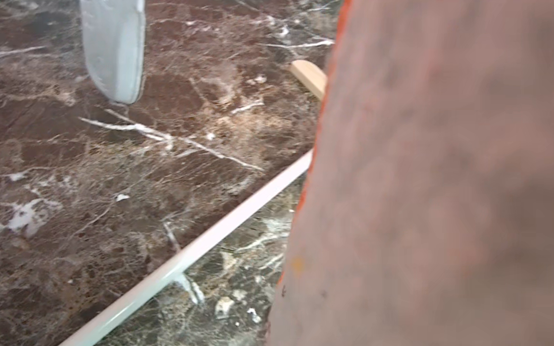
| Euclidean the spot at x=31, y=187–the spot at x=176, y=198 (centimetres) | 10.6 |
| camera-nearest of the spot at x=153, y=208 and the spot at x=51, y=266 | spot at x=51, y=266 |
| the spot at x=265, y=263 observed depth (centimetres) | 29.1 |
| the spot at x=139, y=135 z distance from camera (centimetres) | 32.7 |
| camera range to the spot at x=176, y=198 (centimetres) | 30.2 |
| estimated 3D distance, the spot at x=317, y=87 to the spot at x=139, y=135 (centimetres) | 21.3 |
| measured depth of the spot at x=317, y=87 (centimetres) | 41.5 |
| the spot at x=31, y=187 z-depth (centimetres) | 27.8 |
